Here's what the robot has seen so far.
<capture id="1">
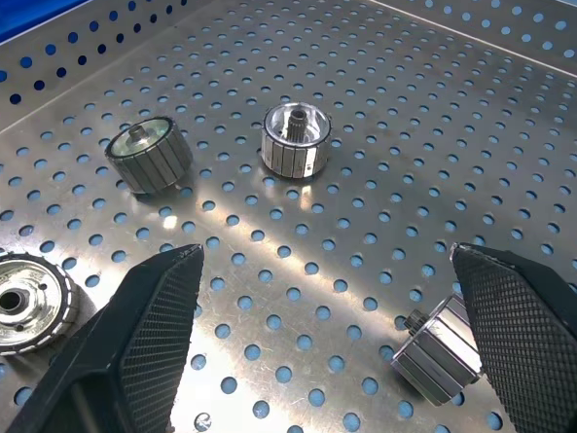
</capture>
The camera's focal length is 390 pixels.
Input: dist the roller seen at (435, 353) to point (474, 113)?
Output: It comes to 194 mm.
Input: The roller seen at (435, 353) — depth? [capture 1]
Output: About 136 mm from the camera.
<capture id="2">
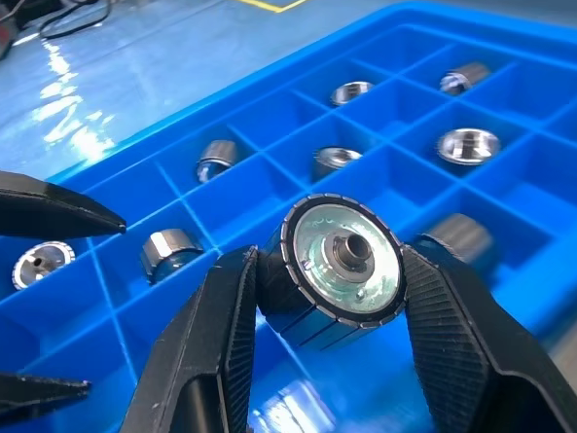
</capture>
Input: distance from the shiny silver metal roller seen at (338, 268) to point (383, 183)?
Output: Close to 151 mm.
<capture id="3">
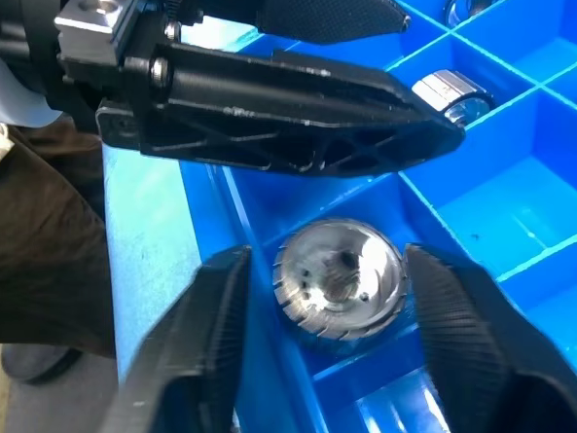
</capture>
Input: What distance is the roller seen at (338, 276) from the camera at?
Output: I'd estimate 119 mm.
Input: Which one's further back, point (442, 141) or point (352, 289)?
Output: Probably point (352, 289).
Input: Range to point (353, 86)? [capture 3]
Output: Around 84 mm.
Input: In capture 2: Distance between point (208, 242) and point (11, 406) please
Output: Close to 121 mm.
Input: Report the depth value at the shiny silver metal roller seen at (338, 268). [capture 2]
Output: Close to 89 mm.
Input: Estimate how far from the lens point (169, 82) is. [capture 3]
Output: Estimated at 79 mm.
